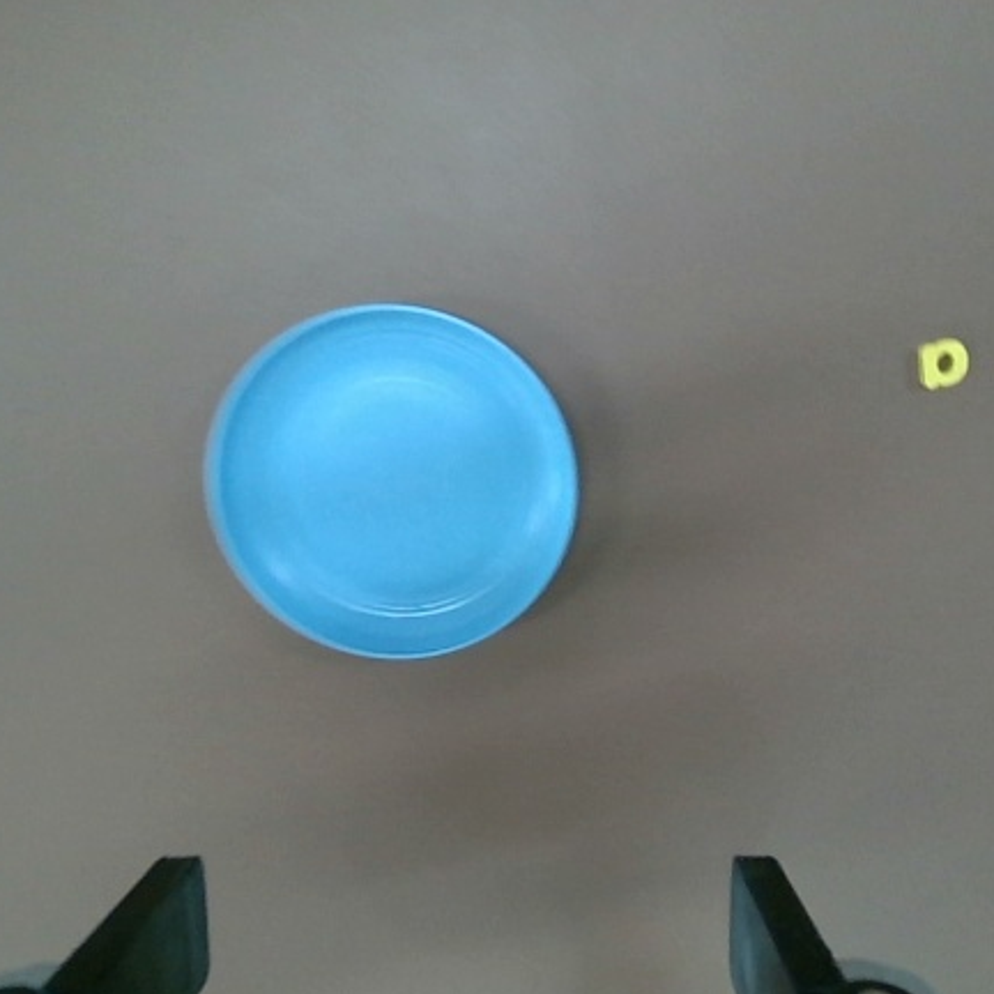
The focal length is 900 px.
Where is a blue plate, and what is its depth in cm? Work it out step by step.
Pixel: (390, 472)
Opposite edges: (205, 482), (576, 482)
Size in pixels = 576 - 205 = 371 px
True size ≈ 19.7 cm
Depth = focal length × true size / size in pixels = 900 × 19.7 / 371 = 47.8 cm
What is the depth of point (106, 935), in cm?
12.2
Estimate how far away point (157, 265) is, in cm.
46.5
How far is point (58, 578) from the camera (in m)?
0.512
